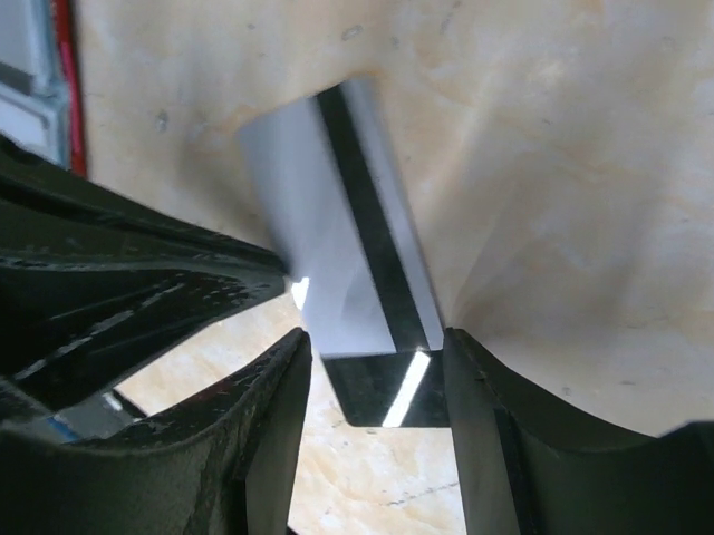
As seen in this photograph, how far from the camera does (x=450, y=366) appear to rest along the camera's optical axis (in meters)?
0.13

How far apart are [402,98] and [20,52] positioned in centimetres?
15.4

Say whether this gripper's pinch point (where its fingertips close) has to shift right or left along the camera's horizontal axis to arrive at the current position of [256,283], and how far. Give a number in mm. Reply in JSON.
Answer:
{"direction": "left", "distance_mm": 40}

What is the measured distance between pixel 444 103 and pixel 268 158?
6.4cm

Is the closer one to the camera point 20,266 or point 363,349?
point 20,266

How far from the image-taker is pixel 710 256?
4.17 inches

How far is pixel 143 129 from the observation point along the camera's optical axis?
187 millimetres

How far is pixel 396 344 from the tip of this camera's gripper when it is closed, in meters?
0.01

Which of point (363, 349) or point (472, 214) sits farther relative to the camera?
point (363, 349)

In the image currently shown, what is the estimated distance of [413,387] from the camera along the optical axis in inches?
6.53

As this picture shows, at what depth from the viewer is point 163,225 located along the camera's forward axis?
0.470ft

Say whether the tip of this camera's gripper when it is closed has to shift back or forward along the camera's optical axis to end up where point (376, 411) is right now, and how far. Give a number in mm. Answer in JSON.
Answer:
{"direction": "forward", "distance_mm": 30}

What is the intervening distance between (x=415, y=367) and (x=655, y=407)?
7.2cm

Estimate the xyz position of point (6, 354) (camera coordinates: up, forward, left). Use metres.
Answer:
(-0.023, 0.130, 0.090)

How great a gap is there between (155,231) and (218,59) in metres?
0.06

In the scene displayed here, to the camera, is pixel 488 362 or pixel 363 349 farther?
pixel 363 349

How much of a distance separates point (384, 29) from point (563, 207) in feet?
0.22

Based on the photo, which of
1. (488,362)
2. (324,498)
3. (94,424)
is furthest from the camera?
(94,424)

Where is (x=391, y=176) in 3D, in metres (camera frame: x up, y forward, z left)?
(0.026, 0.141, -0.010)

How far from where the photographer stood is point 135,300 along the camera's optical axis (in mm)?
143

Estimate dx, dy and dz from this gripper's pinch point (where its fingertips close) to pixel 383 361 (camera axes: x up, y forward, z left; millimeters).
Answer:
(-11, 19, -2)

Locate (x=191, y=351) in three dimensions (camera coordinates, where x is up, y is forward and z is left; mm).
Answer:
(-38, 225, 75)

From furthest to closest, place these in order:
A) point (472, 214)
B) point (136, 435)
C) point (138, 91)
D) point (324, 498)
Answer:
1. point (324, 498)
2. point (138, 91)
3. point (472, 214)
4. point (136, 435)

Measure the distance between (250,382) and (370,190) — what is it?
7.0 cm

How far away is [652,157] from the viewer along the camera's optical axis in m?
0.10

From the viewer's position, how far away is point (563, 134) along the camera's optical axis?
0.11m

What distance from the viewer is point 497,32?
113 mm
